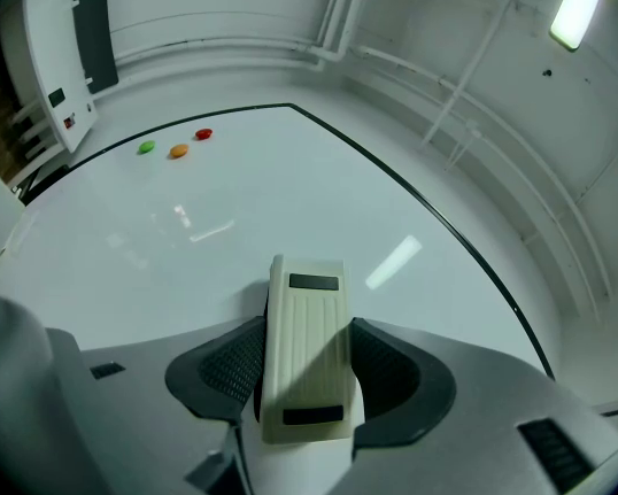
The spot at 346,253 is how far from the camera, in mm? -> Roughly 165 millimetres.
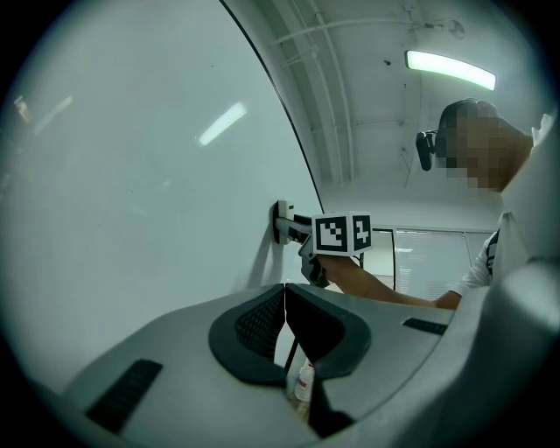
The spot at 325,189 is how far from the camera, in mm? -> Roughly 2475 millimetres.
